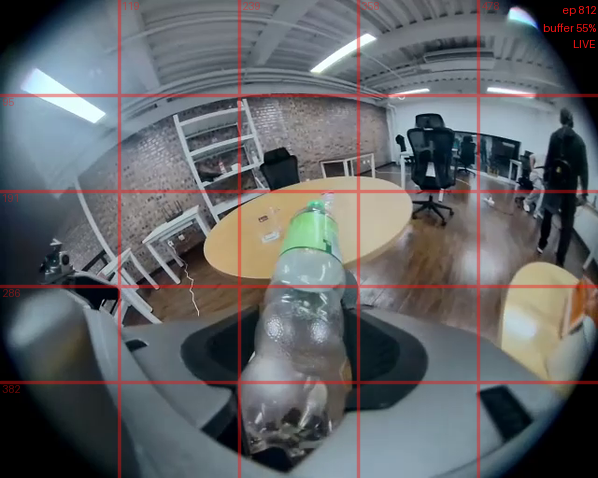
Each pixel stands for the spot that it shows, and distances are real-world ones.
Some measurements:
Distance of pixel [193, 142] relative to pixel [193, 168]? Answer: 0.85 m
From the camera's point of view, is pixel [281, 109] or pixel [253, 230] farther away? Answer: pixel [281, 109]
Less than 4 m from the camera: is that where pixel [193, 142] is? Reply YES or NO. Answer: YES
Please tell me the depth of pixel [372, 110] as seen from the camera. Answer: 3.65 m
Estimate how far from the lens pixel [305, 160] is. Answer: 3.01 m
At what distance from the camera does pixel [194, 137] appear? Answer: 1.74 m
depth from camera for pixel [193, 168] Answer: 1.45 m
